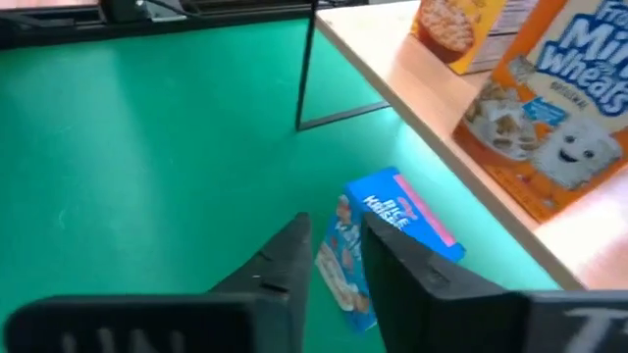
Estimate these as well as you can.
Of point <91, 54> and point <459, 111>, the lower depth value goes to point <459, 111>.
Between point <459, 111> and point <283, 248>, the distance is 19.4 cm.
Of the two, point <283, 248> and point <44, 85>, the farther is point <44, 85>.
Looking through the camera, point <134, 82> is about 41.3 cm away.
